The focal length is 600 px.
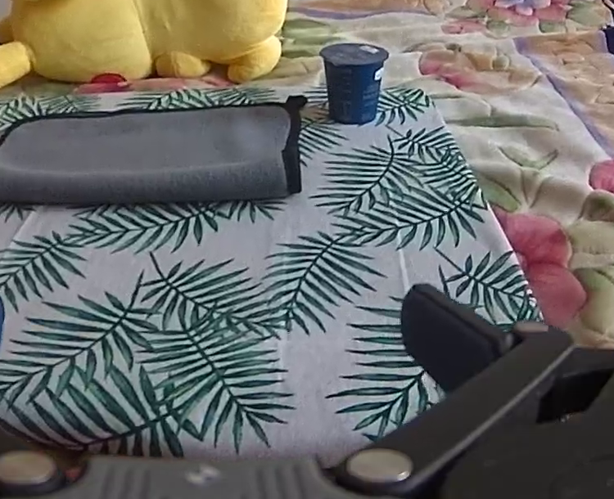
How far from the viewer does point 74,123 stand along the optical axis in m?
0.576

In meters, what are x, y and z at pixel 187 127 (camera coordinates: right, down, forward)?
(-0.113, -0.116, 0.562)

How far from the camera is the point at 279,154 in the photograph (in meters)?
0.479

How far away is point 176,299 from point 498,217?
27.1cm

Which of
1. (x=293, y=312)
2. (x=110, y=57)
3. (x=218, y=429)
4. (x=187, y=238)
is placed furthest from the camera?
(x=110, y=57)

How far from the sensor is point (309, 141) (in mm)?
557

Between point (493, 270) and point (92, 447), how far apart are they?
10.70 inches

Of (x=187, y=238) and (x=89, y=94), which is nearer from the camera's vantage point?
(x=187, y=238)

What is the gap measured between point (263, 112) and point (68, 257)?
25.9 centimetres

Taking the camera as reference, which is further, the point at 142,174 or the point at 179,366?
the point at 142,174

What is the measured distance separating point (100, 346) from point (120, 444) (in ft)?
0.240

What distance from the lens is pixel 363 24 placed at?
0.893 metres

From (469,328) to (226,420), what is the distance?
0.210 meters

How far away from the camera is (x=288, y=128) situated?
0.554 m

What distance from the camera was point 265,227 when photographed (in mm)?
441

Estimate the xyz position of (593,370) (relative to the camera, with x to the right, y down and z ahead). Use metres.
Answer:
(0.045, 0.020, 0.086)

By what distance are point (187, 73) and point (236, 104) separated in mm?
159

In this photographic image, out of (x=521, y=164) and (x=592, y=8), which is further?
(x=592, y=8)

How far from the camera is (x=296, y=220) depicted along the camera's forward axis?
450mm

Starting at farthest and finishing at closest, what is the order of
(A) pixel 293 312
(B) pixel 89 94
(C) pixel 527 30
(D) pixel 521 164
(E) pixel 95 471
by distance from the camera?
1. (C) pixel 527 30
2. (B) pixel 89 94
3. (D) pixel 521 164
4. (A) pixel 293 312
5. (E) pixel 95 471

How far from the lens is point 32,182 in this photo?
457 millimetres

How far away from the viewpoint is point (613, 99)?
2.227ft

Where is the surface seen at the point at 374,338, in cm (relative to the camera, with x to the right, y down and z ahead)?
(4.0, 5.2, 35.0)
